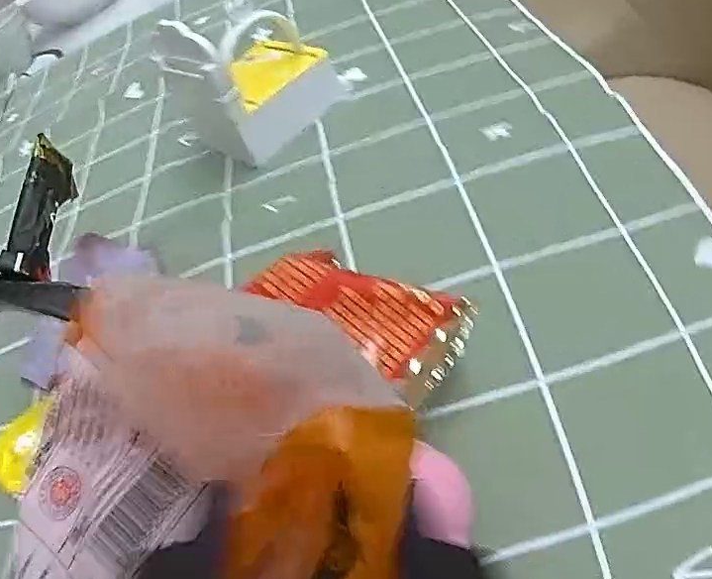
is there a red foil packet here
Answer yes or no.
Yes.
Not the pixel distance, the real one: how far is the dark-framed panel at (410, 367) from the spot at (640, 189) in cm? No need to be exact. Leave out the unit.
Not visible.
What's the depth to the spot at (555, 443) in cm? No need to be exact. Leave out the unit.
16
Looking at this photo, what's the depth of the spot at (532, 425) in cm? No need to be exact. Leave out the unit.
17
